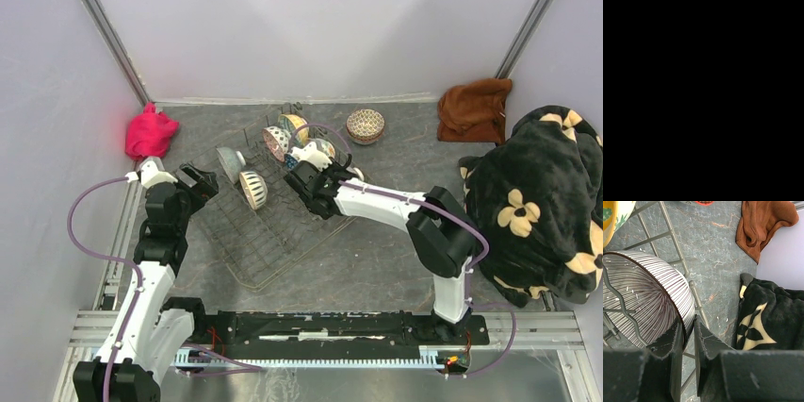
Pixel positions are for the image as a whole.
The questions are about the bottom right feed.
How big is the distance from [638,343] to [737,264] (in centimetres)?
36.9

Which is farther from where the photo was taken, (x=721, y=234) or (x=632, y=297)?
(x=721, y=234)

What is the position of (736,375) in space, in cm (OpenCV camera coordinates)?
(0.7, 1.5, 3.4)

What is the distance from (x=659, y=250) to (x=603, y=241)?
0.484 feet

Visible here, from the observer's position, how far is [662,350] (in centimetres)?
7.2

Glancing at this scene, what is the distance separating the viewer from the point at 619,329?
0.627ft

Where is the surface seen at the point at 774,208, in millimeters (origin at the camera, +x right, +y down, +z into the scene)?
(224, -296, 533)

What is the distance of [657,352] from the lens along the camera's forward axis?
0.228ft

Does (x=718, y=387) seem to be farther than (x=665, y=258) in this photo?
No

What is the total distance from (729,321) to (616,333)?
1.013 feet

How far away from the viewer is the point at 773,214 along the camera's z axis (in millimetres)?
558

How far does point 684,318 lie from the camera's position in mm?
121

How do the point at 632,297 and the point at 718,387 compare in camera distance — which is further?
the point at 632,297

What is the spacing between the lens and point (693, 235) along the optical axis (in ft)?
1.049

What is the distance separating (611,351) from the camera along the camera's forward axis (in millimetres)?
33

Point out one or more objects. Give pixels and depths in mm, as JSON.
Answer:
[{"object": "brown-striped bowl", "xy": [641, 302], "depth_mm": 183}]

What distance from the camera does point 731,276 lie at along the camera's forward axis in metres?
0.451
